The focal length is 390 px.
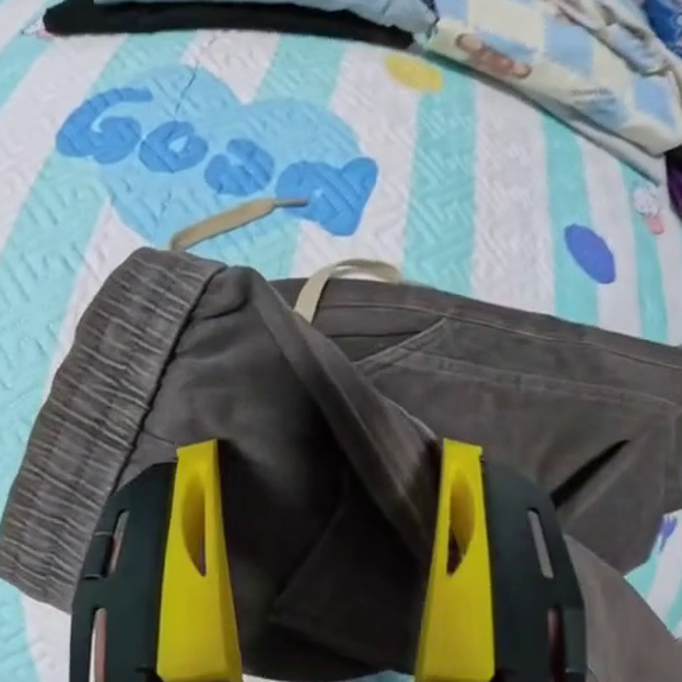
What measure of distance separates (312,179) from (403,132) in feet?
0.410

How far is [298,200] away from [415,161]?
135 mm

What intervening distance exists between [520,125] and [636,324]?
30.0 cm

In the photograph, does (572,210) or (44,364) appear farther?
(572,210)

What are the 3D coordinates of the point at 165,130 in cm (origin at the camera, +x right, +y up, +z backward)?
(-15.5, 20.0, -32.0)

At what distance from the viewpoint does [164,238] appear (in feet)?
0.967

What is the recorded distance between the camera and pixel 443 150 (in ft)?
1.320

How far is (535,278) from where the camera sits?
0.399 metres

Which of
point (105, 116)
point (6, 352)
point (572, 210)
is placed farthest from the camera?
point (572, 210)

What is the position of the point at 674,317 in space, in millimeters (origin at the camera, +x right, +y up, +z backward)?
(509, 68, -483)

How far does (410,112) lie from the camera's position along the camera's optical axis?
40.3 cm

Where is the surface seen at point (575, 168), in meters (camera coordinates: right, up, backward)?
(0.317, 0.256, -0.476)

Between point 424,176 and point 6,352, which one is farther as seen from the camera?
point 424,176

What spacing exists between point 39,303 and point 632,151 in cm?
77.3

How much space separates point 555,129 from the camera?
19.12 inches

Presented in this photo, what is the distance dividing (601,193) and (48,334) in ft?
2.170

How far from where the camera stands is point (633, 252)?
477mm

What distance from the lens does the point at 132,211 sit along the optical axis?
292mm

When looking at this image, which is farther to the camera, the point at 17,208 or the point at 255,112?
the point at 255,112

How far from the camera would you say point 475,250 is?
0.380 m

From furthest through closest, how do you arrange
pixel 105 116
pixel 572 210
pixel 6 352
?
pixel 572 210 > pixel 105 116 > pixel 6 352

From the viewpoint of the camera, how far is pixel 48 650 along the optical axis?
0.182 m

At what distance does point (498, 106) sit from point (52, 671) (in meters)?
0.756
